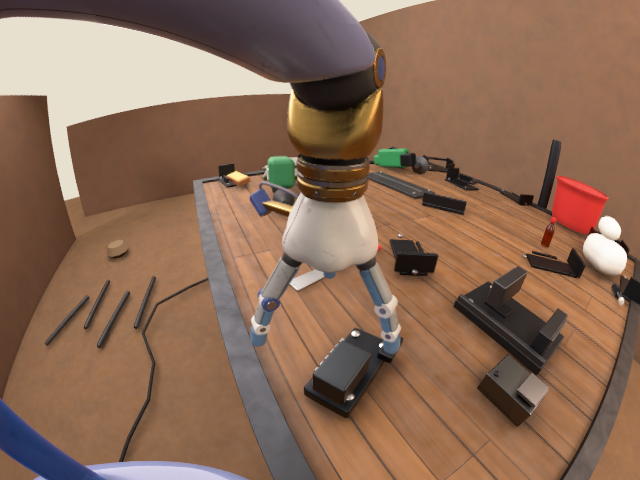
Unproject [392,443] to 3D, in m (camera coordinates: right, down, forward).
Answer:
(0.113, 0.318, 0.340)

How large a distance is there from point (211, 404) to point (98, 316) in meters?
1.19

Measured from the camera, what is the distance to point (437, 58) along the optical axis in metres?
2.31

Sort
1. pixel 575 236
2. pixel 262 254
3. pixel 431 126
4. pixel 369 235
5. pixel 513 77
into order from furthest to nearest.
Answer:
pixel 431 126, pixel 513 77, pixel 575 236, pixel 262 254, pixel 369 235

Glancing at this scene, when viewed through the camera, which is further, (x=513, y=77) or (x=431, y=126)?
(x=431, y=126)

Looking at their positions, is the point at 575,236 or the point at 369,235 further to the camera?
the point at 575,236

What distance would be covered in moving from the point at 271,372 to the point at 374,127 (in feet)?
1.48

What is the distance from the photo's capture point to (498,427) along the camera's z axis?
1.089 ft

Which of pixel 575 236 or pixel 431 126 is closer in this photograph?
pixel 575 236

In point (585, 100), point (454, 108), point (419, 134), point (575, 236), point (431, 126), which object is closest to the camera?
point (575, 236)

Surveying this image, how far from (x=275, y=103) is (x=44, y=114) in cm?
321.1

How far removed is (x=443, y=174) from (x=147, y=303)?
93.57 inches

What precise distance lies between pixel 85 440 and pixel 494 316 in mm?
1770

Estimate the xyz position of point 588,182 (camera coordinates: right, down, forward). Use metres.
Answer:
(2.008, -0.430, 1.337)

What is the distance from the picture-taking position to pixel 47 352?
3.644ft

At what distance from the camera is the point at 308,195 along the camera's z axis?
21.7cm

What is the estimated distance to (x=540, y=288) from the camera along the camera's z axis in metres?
0.67

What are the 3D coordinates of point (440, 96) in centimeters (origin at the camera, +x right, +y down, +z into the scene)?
(127.4, -151.7, 246.0)

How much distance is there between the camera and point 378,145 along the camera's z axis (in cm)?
361.0

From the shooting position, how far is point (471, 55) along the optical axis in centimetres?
194.9

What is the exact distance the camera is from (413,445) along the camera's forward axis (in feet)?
1.09

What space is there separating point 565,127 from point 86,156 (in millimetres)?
5394

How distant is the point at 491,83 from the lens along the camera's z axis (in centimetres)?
188.3
